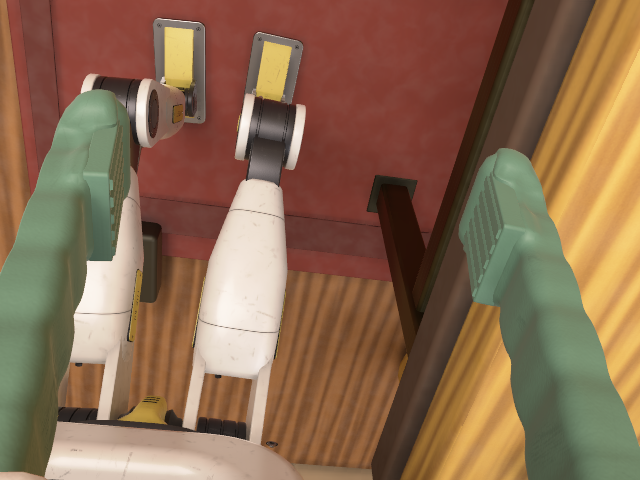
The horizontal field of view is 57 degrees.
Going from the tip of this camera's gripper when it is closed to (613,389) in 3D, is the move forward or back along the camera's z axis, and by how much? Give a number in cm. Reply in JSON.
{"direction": "back", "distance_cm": 7.1}

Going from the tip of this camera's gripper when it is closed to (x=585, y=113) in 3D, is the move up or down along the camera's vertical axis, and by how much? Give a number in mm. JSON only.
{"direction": "up", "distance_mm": 83}

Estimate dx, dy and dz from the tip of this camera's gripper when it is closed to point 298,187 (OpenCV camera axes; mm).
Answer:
(-49, -109, 1276)

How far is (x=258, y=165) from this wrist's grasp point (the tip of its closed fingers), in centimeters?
62.9

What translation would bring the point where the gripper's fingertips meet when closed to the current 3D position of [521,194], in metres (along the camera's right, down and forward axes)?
(0.059, 0.008, -0.016)

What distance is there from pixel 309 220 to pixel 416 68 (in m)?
0.45

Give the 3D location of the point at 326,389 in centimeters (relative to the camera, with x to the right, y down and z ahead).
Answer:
(2.1, 48.0, 189.4)

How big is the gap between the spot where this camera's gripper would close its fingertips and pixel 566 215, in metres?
0.40

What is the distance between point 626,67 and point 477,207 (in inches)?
13.62

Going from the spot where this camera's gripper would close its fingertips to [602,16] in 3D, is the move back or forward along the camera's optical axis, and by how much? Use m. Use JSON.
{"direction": "forward", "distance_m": 0.296}

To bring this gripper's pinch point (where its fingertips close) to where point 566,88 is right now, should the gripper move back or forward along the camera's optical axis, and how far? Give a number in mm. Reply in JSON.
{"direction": "forward", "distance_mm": 339}

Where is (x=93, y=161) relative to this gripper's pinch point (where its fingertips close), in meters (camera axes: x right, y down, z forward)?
(-0.048, 0.002, -0.040)

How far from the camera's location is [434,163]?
4.675 ft

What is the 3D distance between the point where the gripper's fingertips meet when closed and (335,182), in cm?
127.7

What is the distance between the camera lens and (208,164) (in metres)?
1.41

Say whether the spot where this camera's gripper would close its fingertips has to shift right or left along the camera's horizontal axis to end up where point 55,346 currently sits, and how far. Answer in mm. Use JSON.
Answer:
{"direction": "left", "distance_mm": 42}

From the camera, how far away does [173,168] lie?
1.41 metres

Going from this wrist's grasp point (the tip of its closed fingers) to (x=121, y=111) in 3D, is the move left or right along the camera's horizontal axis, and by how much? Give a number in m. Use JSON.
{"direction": "left", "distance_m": 0.048}

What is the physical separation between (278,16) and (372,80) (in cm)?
24.4

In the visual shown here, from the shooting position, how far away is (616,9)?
0.45 m
